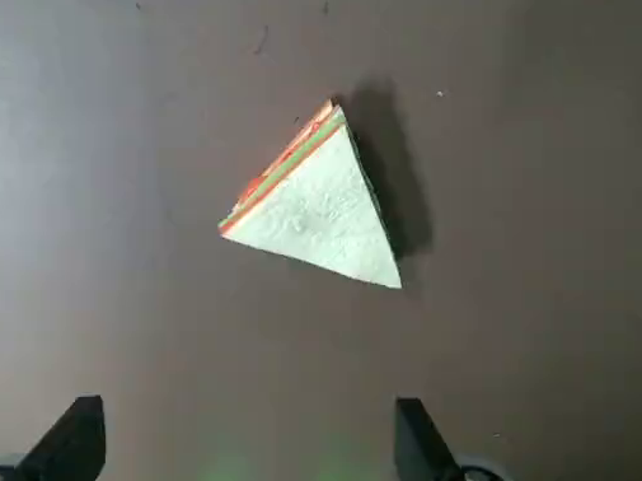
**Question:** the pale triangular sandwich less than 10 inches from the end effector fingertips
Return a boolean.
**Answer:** True

